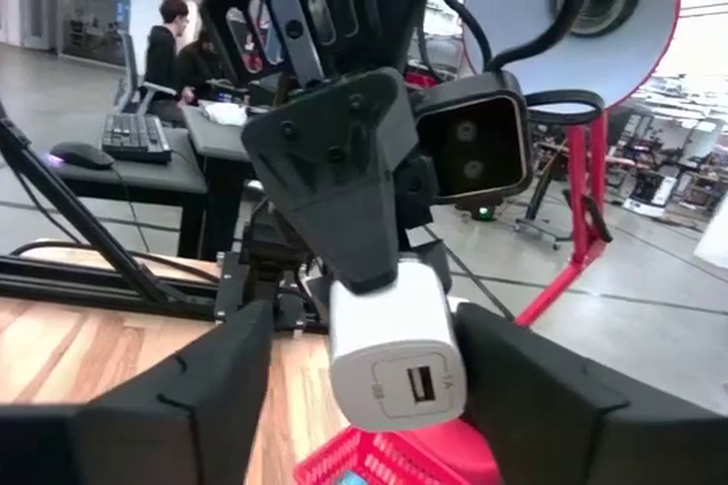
What's the lateral misalignment of the white charger at [391, 342] relative to the jaws? Use cm.
Right by 0.4 centimetres

